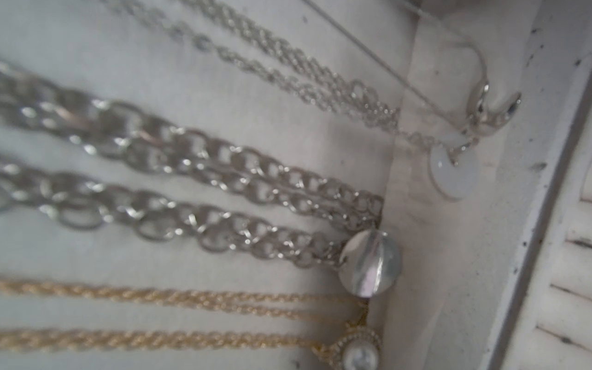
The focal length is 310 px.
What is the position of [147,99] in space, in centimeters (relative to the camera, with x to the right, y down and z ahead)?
(-2.7, -1.4, 6.6)

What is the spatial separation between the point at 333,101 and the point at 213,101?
0.094 ft

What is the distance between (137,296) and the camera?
0.070m

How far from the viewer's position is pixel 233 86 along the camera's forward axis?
0.234 feet

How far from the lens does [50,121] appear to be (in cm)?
6.2

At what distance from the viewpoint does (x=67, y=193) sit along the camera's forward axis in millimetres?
63

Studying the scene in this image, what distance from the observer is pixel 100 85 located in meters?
0.064

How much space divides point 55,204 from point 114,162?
1.1cm

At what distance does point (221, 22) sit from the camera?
0.068 m

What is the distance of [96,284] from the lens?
0.220 ft

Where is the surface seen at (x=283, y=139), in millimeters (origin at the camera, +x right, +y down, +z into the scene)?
(-2, -10, 78)

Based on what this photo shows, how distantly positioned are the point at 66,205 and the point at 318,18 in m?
0.062

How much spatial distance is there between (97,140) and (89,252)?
0.020 metres

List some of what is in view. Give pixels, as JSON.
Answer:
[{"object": "gold chain", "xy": [119, 338]}]

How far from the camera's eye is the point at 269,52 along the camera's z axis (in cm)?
7.2
